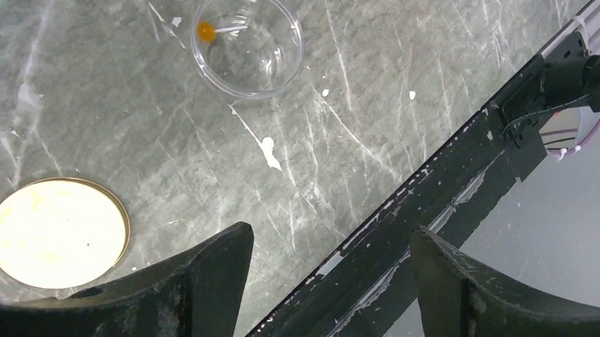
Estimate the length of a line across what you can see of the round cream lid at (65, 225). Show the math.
Real span ~ 8.4 cm
Endpoints: (65, 177), (65, 288)
Span in pixels = 288 - 177 = 111 px
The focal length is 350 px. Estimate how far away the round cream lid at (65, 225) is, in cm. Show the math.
Distance = focal length * real span / span in pixels = 350 * 8.4 / 111 = 26.5 cm
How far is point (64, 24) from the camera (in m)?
0.26
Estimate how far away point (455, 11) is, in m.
0.41
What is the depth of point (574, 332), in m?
0.05
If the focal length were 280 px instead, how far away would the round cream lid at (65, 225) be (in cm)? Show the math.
Distance = focal length * real span / span in pixels = 280 * 8.4 / 111 = 21.2 cm
